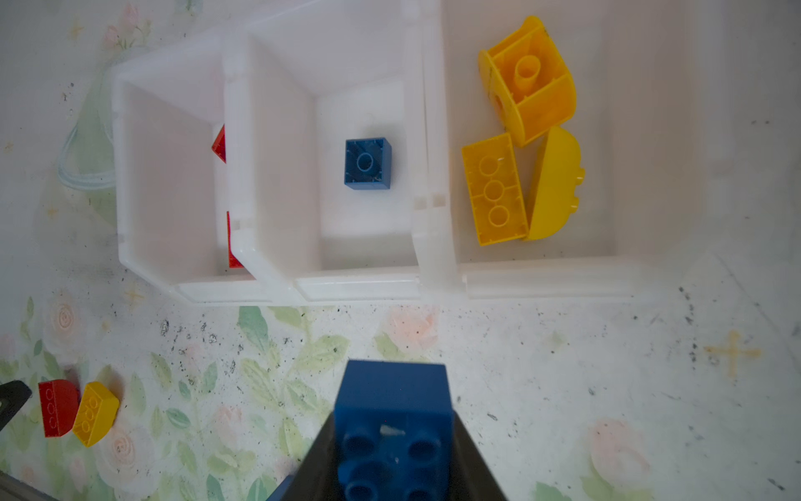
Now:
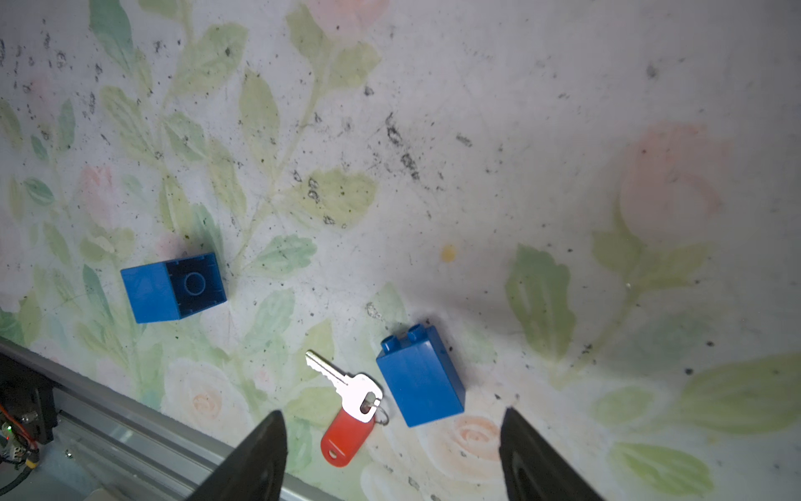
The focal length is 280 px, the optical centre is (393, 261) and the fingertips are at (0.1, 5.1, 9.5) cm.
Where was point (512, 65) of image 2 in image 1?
[514, 379]
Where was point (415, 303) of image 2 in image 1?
out of view
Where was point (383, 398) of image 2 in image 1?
out of view
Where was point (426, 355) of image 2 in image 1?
out of view
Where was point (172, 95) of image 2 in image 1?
[294, 369]
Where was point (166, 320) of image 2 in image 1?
out of view
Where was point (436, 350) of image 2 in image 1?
out of view
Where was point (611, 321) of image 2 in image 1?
out of view
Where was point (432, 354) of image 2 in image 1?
out of view
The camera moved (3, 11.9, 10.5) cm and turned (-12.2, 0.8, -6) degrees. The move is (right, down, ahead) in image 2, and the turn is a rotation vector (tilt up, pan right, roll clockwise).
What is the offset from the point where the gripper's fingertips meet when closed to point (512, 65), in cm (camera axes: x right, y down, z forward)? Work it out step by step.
Same point in image 1: (514, 379)
Lens distortion: small, but non-square pixels can throw off triangulation
Depth by eye ≈ 11.5 cm
Right of the camera ≈ 4.9 cm
Down from the camera ≈ -7.5 cm
From the fingertips = (right, down, depth) - fingertips = (4.9, -7.5, 11.5) - (0.1, 5.1, 9.5) = (4.8, -12.6, 2.0) cm
Between the fingers? no
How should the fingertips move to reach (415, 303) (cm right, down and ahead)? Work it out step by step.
Same point in image 1: out of view, so can't triangulate
Depth by eye ≈ 14.7 cm
Right of the camera = (x - centre x) * depth / focal length = (415 - 393) * 14.7 / 280 = 1.2 cm
Down from the camera = (y - centre y) * depth / focal length = (303 - 261) * 14.7 / 280 = 2.2 cm
From the fingertips = (right, down, depth) - fingertips = (1.2, 2.2, 14.7) - (0.1, 5.1, 9.5) = (1.1, -2.9, 5.2) cm
Between the fingers? no
